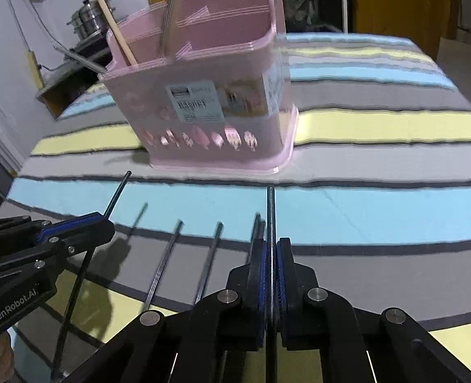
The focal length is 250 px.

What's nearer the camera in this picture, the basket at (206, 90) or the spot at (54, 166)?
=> the basket at (206, 90)
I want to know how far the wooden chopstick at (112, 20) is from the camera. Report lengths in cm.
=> 16.6 centimeters
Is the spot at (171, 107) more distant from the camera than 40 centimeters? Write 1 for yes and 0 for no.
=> 0
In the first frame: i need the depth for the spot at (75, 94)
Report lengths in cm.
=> 119.6 centimeters
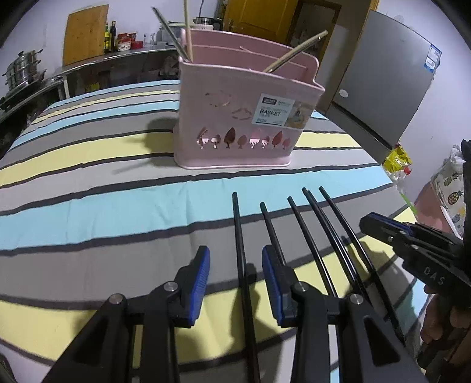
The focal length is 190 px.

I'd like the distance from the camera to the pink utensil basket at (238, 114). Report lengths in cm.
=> 16.4 centimeters
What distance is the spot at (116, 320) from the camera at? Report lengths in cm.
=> 4.8 centimeters
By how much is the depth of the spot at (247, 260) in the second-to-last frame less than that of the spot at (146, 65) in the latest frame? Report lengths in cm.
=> 96.3 centimeters
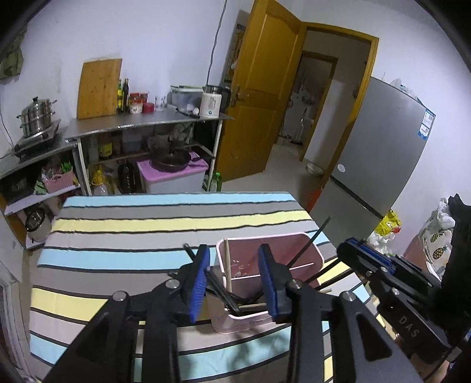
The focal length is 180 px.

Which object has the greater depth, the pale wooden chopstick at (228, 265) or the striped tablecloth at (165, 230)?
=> the striped tablecloth
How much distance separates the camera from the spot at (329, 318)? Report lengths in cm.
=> 6.3 centimeters
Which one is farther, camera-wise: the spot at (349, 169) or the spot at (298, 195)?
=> the spot at (298, 195)
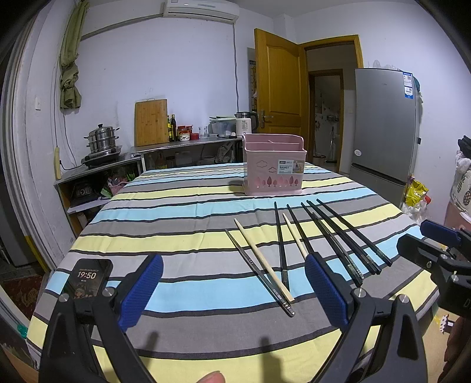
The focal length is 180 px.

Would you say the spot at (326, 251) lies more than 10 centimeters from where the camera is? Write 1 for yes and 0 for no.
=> 1
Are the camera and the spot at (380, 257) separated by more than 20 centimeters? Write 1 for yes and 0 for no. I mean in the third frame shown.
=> 0
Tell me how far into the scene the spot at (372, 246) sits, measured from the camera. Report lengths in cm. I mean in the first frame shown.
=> 14.0 centimeters
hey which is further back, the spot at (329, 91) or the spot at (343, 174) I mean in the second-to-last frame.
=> the spot at (329, 91)
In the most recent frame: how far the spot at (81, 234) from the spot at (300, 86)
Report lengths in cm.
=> 236.9 centimeters
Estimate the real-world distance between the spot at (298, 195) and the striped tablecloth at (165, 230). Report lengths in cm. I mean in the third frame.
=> 190.4 centimeters
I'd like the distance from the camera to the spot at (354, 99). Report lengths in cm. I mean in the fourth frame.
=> 214.1 centimeters
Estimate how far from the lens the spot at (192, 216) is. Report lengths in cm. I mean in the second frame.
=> 15.3 centimeters
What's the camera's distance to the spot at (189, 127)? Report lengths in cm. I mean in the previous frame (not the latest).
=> 142.4 centimeters
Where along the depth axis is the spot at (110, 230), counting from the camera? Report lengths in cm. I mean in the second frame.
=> 12.7 centimeters
